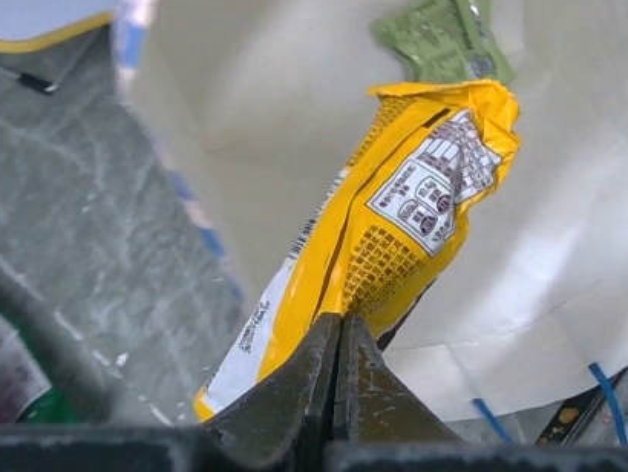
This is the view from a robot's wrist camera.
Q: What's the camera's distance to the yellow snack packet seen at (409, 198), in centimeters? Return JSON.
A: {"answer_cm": 14.9}
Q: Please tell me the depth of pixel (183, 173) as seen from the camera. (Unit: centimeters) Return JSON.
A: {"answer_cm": 19.1}
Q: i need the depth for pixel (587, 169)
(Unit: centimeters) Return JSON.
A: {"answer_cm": 38.9}
